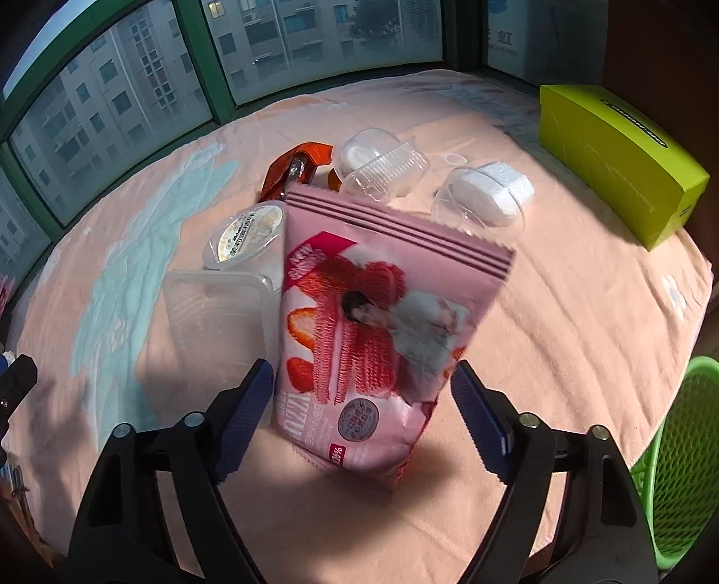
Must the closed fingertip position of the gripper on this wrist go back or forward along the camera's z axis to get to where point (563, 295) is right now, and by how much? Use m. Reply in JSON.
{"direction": "forward", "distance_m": 0.026}

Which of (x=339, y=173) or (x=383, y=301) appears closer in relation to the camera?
(x=383, y=301)

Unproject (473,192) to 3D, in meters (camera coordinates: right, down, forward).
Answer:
(0.087, -0.076, 0.194)

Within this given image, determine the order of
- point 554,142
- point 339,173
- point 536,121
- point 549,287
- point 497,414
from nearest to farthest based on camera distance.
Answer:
point 497,414
point 549,287
point 339,173
point 554,142
point 536,121

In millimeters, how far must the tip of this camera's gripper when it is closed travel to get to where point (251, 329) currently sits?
90

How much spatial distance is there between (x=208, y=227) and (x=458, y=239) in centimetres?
26.9

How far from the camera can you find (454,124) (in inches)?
12.28

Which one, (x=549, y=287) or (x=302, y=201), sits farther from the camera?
(x=549, y=287)

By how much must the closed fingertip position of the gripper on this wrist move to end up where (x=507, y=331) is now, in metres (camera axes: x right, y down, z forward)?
(0.088, -0.012, 0.022)

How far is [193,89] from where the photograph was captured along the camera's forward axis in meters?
0.40

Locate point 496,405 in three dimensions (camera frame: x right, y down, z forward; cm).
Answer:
(4.4, 3.8, 7.8)

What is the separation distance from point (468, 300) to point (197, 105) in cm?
67.4

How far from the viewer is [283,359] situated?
0.10 m

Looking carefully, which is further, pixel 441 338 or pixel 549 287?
pixel 549 287

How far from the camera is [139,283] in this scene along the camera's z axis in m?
0.23

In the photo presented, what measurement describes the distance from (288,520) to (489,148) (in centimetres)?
38.4

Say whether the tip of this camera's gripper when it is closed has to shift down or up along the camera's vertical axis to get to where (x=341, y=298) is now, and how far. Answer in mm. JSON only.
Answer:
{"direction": "up", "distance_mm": 34}

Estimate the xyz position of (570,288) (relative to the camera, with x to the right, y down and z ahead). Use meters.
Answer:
(0.149, -0.001, 0.157)

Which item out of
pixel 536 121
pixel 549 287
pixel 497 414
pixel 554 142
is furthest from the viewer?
pixel 536 121

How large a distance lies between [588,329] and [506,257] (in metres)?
0.14

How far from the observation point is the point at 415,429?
9.2 cm

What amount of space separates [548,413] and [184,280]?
11.61 inches

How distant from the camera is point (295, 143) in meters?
0.33

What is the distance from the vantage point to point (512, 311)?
0.514 ft

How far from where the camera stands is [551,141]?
24.8cm

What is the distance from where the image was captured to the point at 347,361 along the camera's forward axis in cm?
9.4

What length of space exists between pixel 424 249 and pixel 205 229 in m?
0.26
